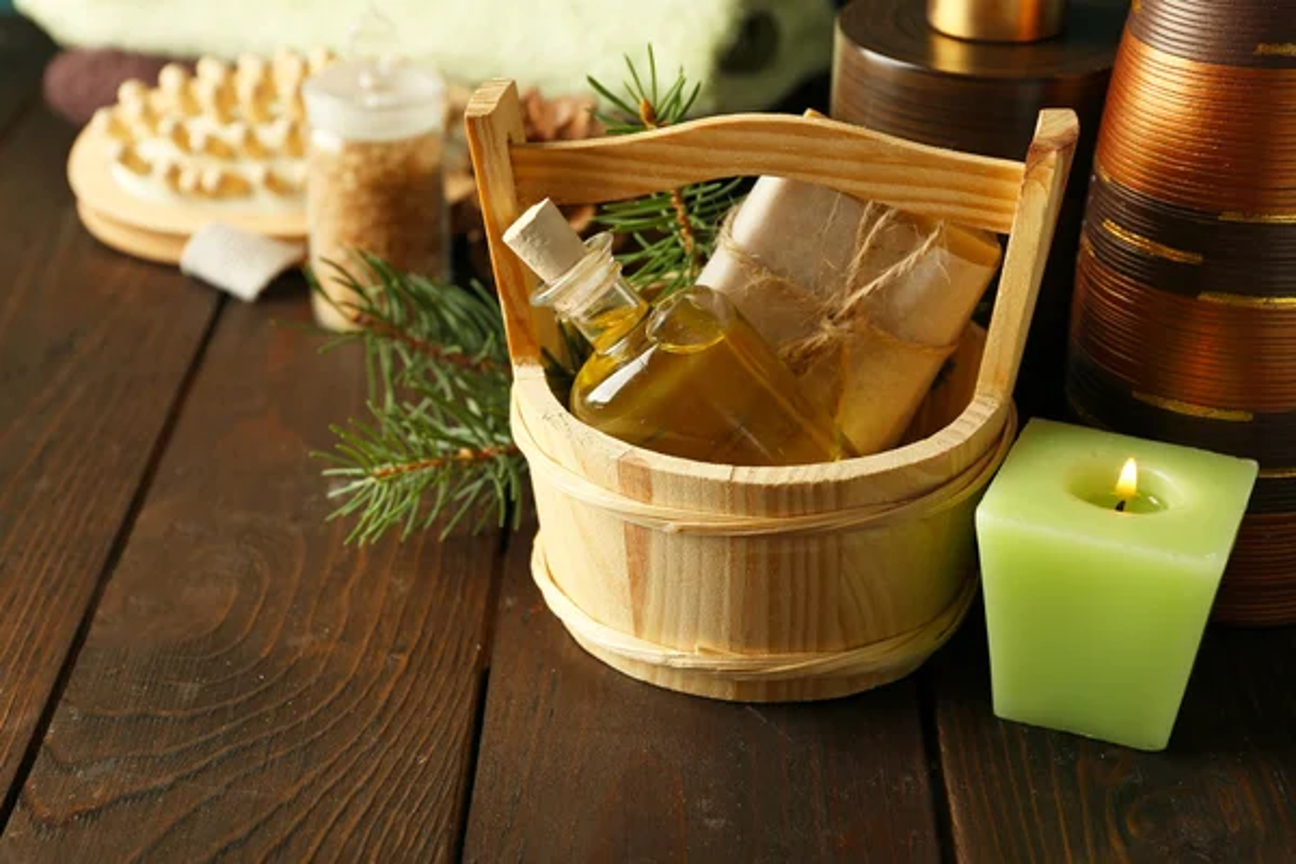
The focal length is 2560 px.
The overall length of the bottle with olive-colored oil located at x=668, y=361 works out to 0.112 m.
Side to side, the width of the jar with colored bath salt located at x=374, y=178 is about 0.049 m.
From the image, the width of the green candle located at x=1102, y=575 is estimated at 0.083 m.
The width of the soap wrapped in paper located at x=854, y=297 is 0.059 m.
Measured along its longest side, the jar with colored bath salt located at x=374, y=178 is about 0.099 m.
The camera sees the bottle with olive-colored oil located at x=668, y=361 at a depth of 0.723 m.
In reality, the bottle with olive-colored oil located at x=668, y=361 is 0.050 m wide.
